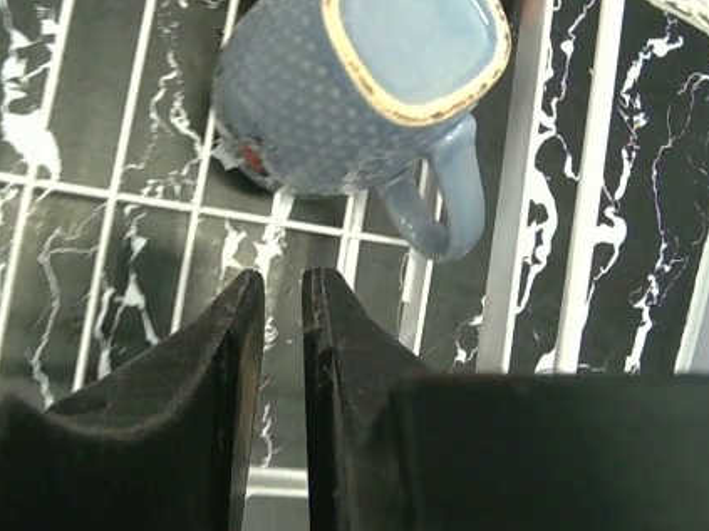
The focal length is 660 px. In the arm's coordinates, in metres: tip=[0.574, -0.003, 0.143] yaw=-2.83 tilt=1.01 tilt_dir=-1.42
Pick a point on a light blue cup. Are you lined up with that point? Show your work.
Light blue cup: at (354, 74)
Spot straight below the gripper: (213, 278)
Error right in the picture ≈ 0.012 m
Error up in the picture ≈ 0.043 m
Picture right, in the arm's axes = (cos(yaw), sin(yaw)) = (cos(-2.83), sin(-2.83)) = (-0.952, -0.307)
Picture up, in the arm's axes = (-sin(yaw), cos(yaw)) = (0.307, -0.952)
Move = error right × picture right + error up × picture up = 0.012 × (-0.952, -0.307) + 0.043 × (0.307, -0.952) = (0.002, -0.045) m
Goal = tip + move = (0.574, -0.003) + (0.002, -0.045) = (0.576, -0.048) m
Length of the move = √(0.002² + (-0.045)²) = 0.045 m
Lined up (within 0.02 m)? 0.045 ≥ 0.02, so no
